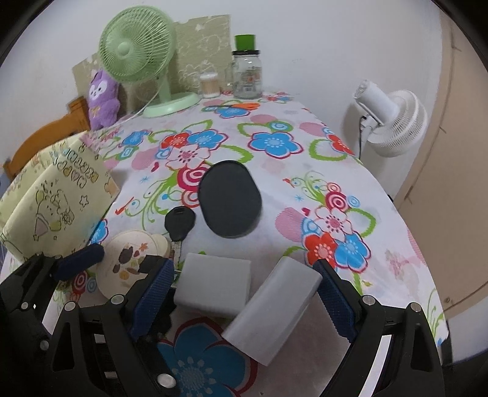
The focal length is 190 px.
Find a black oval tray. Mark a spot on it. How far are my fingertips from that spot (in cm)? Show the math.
Where the fingertips would meet: pixel (243, 261), depth: about 12.9 cm
Black oval tray: pixel (229, 198), depth: about 16.1 cm
Forward = object depth - fingertip depth = 16.1 - 12.9 = 3.2 cm
Right of the fingertips: about -1.2 cm
Down from the fingertips: about -4.6 cm
Straight-line distance = sqrt(forward^2 + right^2 + down^2) = sqrt(3.2^2 + (-1.2)^2 + (-4.6)^2) = 5.7 cm
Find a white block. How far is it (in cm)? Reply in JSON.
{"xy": [213, 285], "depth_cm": 10.9}
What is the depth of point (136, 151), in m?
0.284
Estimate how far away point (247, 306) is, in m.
0.086
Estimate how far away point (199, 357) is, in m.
0.096
